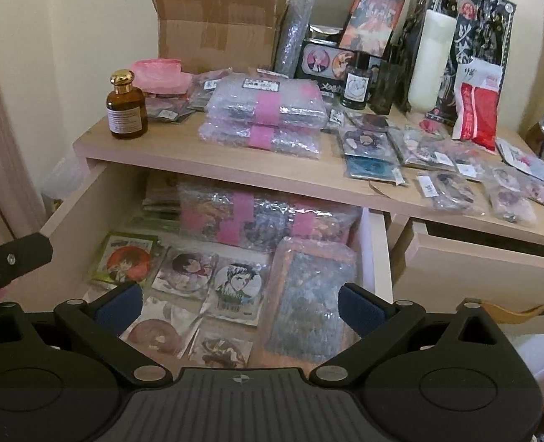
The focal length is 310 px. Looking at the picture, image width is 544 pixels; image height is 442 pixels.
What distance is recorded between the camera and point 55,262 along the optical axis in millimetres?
258

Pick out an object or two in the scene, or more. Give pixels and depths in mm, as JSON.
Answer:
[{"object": "cardboard box", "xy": [218, 23], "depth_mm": 402}, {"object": "red pouch", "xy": [476, 114], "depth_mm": 402}, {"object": "flat bubble-wrapped pack", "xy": [309, 299], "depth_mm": 280}, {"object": "white candle", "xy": [432, 60], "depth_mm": 373}, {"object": "gold cap", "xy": [122, 78], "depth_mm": 283}]

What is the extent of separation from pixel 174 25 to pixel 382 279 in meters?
0.464

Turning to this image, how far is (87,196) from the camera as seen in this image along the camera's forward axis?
303 mm

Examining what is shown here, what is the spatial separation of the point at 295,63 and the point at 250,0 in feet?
0.415

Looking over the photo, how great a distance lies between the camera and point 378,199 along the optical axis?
0.301 m

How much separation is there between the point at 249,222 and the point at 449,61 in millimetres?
407

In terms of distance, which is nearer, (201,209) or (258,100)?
(258,100)

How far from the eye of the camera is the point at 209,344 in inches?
11.35

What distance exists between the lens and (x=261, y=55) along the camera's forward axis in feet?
1.430

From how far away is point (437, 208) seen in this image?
0.294 meters

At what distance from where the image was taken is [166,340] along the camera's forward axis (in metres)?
0.282

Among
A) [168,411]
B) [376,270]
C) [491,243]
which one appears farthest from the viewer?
[491,243]

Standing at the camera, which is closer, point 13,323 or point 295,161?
point 13,323

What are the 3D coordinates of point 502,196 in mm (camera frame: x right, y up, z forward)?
(297, 28, 317)

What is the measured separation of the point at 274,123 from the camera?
1.016 ft

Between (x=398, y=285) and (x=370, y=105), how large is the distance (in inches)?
11.92

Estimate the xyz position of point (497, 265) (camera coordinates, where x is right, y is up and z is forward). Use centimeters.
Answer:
(23.7, -4.8, 26.0)
